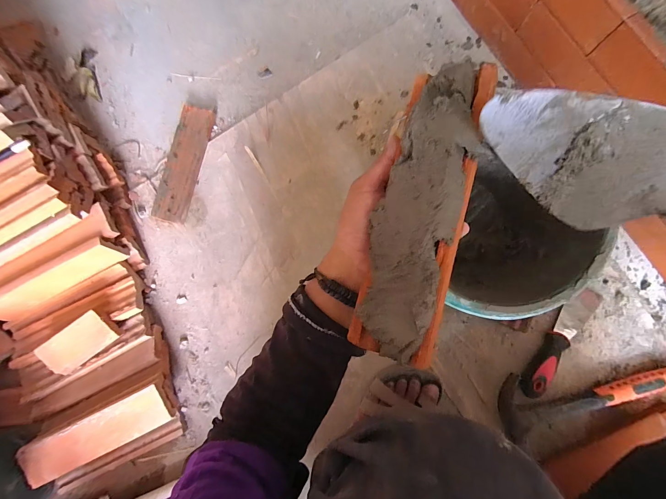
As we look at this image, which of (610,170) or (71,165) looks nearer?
(610,170)

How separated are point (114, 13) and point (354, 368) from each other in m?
0.87

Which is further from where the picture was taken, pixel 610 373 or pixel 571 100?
pixel 610 373

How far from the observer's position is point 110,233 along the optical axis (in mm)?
483

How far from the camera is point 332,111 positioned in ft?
1.86

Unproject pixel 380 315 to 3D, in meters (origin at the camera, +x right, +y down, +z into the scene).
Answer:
(0.033, 0.046, 0.208)

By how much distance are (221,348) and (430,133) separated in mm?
483

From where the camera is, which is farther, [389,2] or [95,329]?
[389,2]

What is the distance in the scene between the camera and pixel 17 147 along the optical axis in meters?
0.42

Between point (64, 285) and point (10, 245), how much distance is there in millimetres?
99

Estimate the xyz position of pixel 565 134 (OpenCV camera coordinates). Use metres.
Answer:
(0.143, -0.071, 0.185)

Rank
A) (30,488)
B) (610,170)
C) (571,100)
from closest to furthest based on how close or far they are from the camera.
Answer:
1. (571,100)
2. (610,170)
3. (30,488)

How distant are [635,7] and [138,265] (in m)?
0.80

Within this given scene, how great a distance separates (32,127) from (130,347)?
37.1 centimetres

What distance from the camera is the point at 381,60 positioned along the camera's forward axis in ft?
1.85

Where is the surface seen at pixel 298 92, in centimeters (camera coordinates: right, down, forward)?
(-6.6, -30.2, 57.8)

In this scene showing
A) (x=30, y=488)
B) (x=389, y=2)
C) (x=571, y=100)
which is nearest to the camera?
(x=571, y=100)

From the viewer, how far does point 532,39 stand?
49.0 cm

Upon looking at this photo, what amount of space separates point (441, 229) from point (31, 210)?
0.56 m

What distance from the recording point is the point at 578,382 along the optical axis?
0.47 meters

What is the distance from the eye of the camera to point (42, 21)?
64.3 centimetres

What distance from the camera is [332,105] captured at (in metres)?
0.57

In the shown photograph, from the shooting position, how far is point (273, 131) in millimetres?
563
